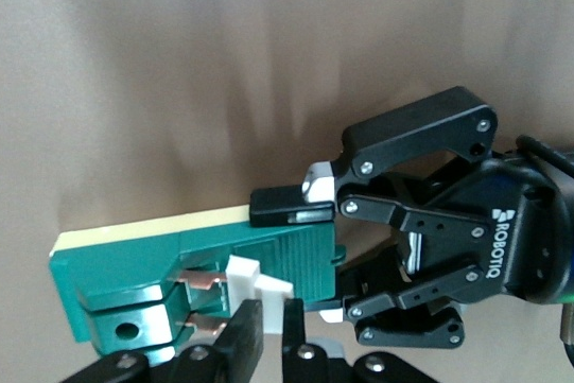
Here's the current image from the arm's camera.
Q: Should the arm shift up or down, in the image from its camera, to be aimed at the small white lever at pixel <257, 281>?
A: up
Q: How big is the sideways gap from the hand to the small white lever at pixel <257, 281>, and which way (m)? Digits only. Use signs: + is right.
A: -0.003
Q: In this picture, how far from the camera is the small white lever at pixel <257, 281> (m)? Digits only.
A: 0.156
